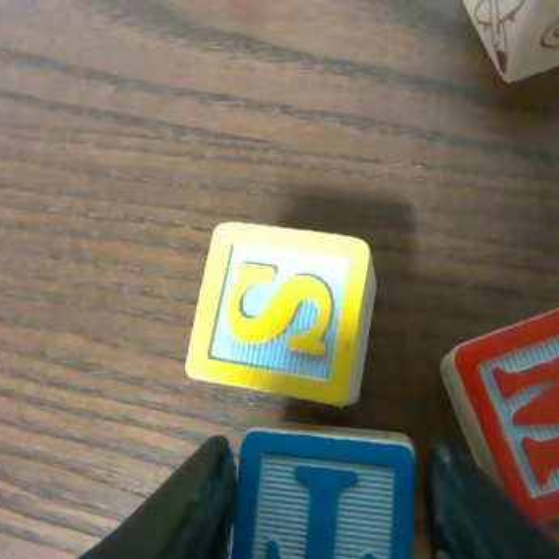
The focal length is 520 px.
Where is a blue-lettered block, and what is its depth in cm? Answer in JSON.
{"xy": [326, 477], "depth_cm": 8.6}
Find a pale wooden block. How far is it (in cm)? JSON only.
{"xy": [540, 33], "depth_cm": 11.1}
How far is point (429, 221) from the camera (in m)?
0.126
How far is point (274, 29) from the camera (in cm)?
14.2
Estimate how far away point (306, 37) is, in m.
0.141
